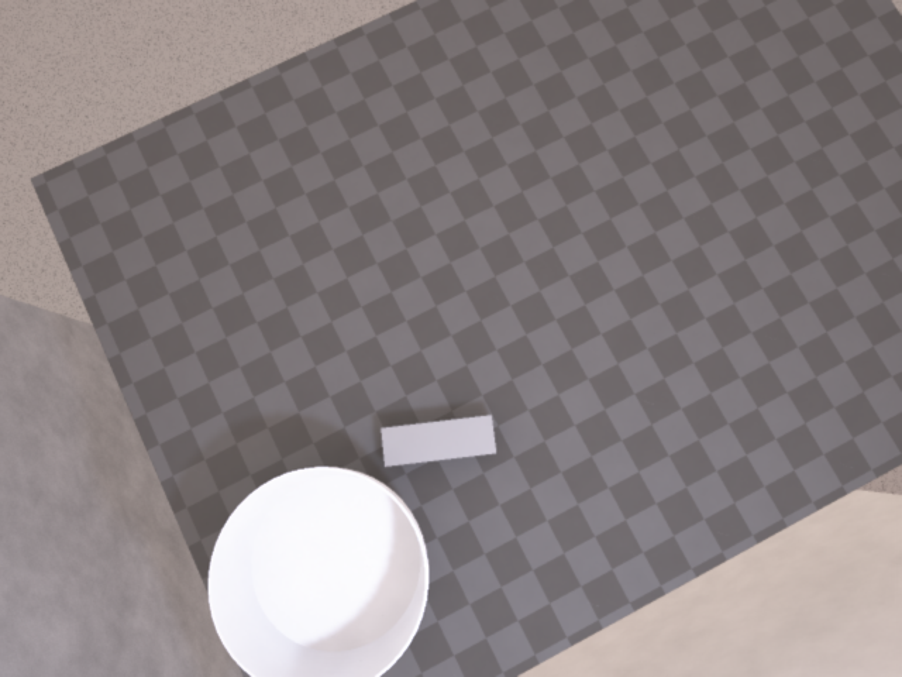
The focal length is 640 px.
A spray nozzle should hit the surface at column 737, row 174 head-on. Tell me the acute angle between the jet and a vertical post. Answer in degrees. 0°.
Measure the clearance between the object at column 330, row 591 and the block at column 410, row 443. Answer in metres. 0.017 m.
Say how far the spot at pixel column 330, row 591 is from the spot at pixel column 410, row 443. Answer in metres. 0.181 m.
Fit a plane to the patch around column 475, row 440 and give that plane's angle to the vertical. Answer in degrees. 90°.
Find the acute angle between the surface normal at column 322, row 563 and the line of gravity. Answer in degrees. 0°.
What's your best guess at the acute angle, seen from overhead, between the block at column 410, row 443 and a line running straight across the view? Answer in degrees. 7°.
